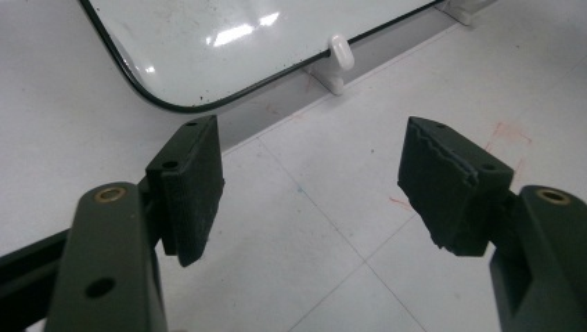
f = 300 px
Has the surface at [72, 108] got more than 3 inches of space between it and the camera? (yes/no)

yes

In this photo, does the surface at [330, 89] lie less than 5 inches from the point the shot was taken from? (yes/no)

no

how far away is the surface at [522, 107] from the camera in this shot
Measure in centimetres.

23.2

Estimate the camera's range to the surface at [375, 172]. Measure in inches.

7.1

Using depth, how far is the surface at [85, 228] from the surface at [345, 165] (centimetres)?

14.1

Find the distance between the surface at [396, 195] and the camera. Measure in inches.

6.9

